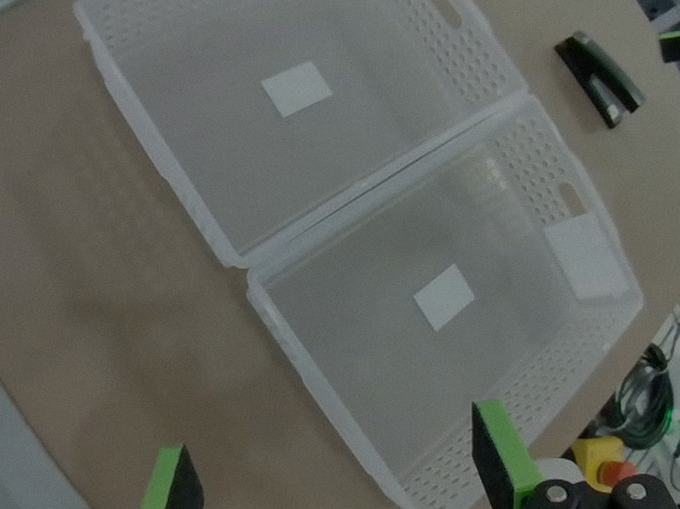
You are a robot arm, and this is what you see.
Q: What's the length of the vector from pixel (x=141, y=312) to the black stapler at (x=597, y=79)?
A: Around 53.6 centimetres
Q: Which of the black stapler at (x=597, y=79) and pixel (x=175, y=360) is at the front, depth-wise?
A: Pixel (x=175, y=360)
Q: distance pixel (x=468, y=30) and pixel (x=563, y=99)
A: Around 18.4 centimetres
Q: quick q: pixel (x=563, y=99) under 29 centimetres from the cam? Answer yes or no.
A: No
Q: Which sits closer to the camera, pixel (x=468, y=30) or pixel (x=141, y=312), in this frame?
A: Pixel (x=141, y=312)
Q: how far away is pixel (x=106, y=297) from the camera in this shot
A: Around 32.0 centimetres
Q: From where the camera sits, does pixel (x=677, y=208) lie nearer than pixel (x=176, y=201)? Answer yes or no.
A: No
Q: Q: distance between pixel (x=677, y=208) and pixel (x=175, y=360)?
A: Around 62.6 centimetres
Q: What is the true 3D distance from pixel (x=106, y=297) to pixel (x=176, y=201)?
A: Around 8.4 centimetres
